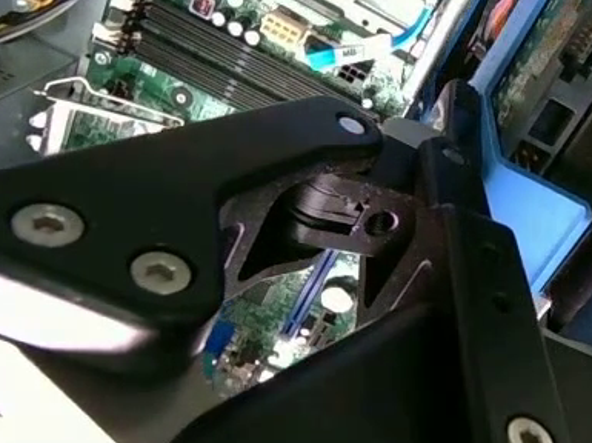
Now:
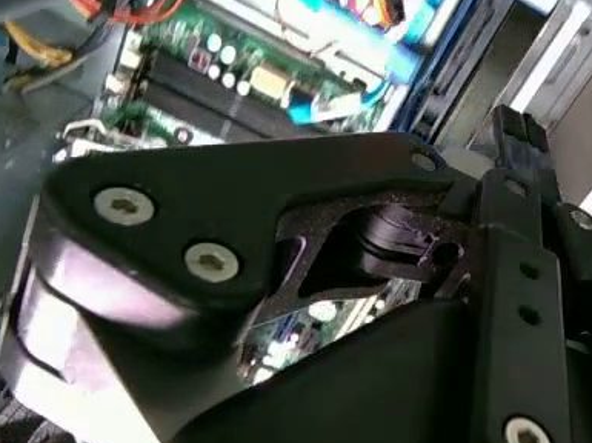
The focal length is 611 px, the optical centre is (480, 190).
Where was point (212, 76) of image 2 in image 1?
[217, 23]
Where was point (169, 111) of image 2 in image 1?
[166, 68]
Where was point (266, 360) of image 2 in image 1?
[272, 360]
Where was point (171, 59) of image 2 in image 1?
[168, 5]
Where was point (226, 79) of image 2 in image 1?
[233, 27]
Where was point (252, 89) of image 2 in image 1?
[263, 40]
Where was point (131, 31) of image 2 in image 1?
out of view
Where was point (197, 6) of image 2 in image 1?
out of view
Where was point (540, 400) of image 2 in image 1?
on the gripper
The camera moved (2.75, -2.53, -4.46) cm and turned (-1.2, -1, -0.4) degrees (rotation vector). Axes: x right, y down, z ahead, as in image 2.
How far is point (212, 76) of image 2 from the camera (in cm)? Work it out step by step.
In image 1: (217, 23)
Lens distortion: small
With the camera's turn undone = (217, 23) rotated by (1.2, 1, 0.4) degrees = (229, 9)
Parallax in y = 9 - 76 = -67 px
Pixels from centre = 9 - 190 = -181 px
Depth = (focal length * move down - pixels from centre * move ahead) / parallax = (611 * (-2.53) - (-181) * (-4.46)) / (-67) = (-1545.83 - 807.26) / (-67) = -2353.09 / (-67) = 35.1 cm
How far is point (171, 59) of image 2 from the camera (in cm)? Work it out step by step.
In image 1: (168, 5)
Lens distortion: small
With the camera's turn undone = (168, 5) rotated by (1.2, 1, 0.4) degrees = (181, -10)
Parallax in y = -10 - 59 = -69 px
Pixels from centre = -10 - 190 = -200 px
Depth = (focal length * move down - pixels from centre * move ahead) / parallax = (611 * (-2.53) - (-200) * (-4.46)) / (-69) = (-1545.83 - 892) / (-69) = -2437.83 / (-69) = 35.3 cm
